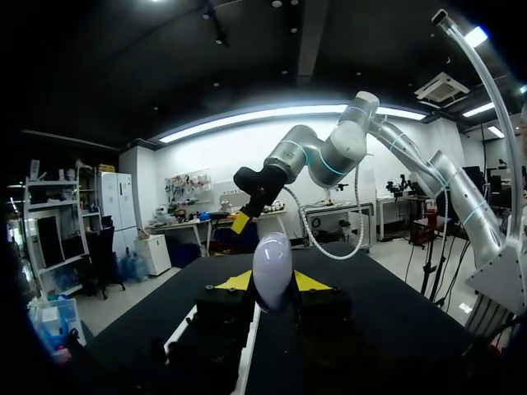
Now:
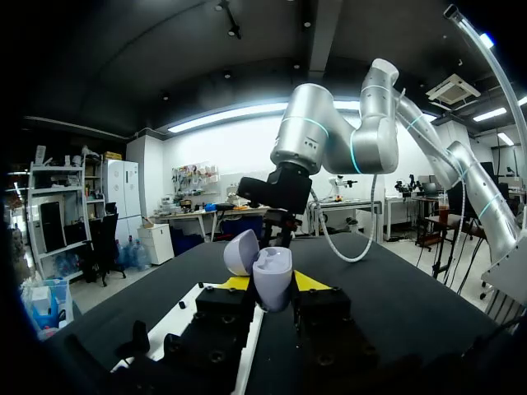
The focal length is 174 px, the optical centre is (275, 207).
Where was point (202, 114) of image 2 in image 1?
[192, 123]
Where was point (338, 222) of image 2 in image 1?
[331, 225]
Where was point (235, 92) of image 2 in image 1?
[224, 100]
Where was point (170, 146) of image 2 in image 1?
[161, 156]
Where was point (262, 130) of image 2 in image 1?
[252, 138]
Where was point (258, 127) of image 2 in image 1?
[249, 135]
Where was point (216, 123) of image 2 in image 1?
[206, 131]
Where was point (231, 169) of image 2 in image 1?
[223, 178]
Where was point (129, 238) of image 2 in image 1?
[126, 250]
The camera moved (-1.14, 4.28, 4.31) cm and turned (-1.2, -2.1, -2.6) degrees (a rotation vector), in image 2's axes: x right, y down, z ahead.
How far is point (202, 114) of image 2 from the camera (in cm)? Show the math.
Match in image 1: (192, 123)
Lens distortion: too large to triangulate
Depth: about 270.6 cm
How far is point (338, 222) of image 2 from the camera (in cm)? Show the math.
Match in image 1: (331, 225)
Lens distortion: small
With the camera's turn undone = (331, 225) rotated by (1.2, 2.1, 2.6) degrees = (337, 224)
Shift in y = 224 - 222 = 2 px, too small to triangulate
Depth: about 283.9 cm
